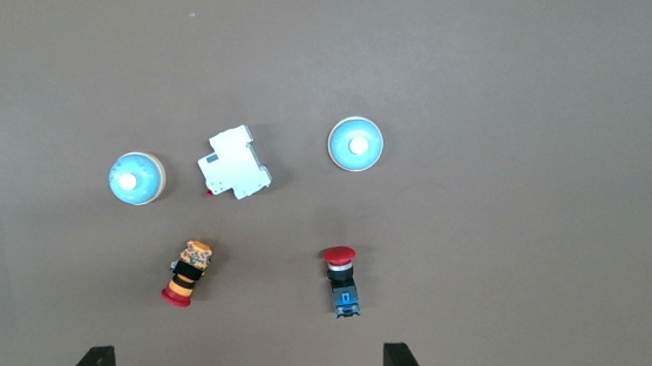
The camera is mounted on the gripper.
Suppose a gust pushed the white breaker rightward in the camera's view. Would that bring it nearer to the red-capped button near (341, 279) side to side?
Yes
If the white breaker were knocked directly away from the red-capped button near (341, 279), would it slide toward the right or left edge of the picture?
Left
During a right-to-left gripper sweep in the camera's view, is the orange-and-black switch reached before or after the gripper's present spot?
After
If the orange-and-black switch were reflected across the gripper in the camera view, which side of the gripper would it end up on, right or left?
Right
Would the white breaker have a bigger row number than the red-capped button near (341, 279) in an image array where row 0 is the top?
No
